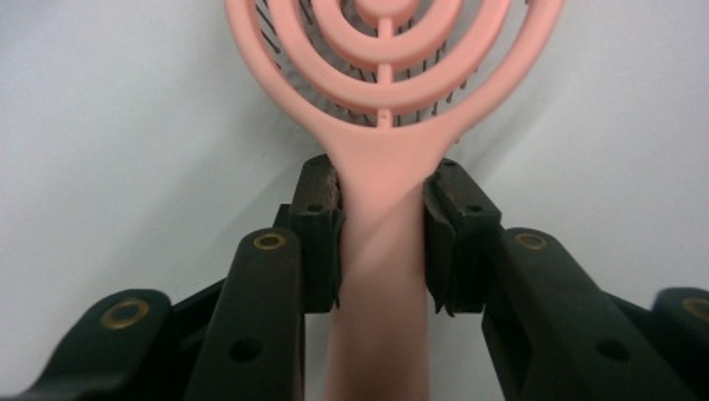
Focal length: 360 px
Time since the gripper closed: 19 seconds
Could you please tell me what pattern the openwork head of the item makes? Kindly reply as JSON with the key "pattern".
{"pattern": "concentric rings"}
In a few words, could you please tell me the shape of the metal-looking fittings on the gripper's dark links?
Small round rings
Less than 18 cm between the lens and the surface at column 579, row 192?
yes
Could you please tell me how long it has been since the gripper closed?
It has been 19 seconds since the gripper closed.
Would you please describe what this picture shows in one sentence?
A black two-fingered gripper is holding a pink hairbrush by its handle above a plain, pale surface.
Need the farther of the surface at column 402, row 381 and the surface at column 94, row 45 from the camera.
the surface at column 94, row 45
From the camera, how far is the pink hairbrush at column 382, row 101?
about 9 cm
